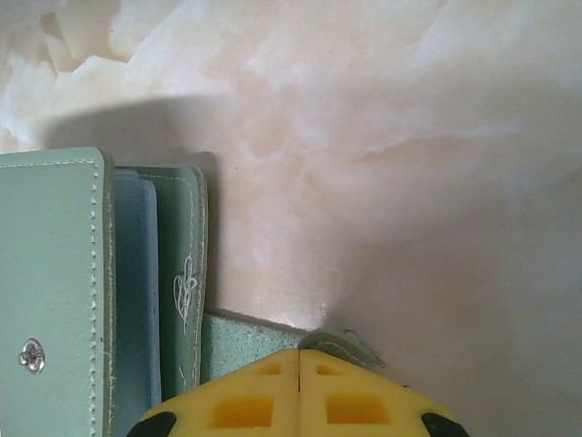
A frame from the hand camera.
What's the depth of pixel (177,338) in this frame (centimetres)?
It's about 10.6 cm away.
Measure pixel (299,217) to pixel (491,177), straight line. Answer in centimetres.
About 4.3 cm, straight-line.
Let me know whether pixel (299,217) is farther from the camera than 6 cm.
Yes
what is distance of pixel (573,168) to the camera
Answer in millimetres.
70 mm, roughly.
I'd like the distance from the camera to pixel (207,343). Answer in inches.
Depth: 4.4 in.
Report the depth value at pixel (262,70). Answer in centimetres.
Pixel (262,70) sits about 9.8 cm away.
